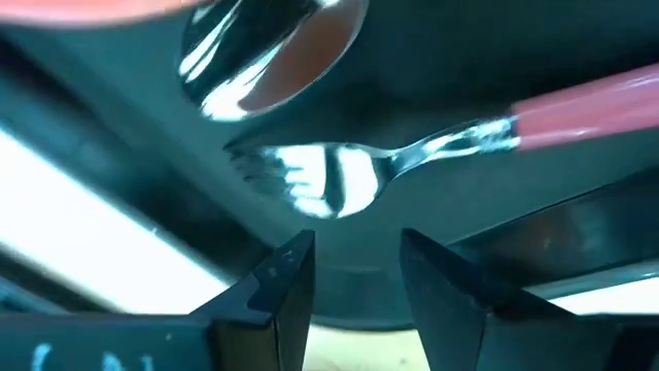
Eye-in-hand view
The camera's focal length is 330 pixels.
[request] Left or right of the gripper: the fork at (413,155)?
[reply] right
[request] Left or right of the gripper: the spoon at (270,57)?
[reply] left
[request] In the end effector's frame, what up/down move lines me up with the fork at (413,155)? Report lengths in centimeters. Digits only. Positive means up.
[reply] 2.7
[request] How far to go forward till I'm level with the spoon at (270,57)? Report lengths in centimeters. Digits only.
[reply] 1.8
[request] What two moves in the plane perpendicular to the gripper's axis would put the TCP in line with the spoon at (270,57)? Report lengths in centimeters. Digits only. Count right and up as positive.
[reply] (-3.0, 5.9)
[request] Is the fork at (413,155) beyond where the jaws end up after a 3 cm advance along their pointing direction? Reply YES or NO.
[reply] NO
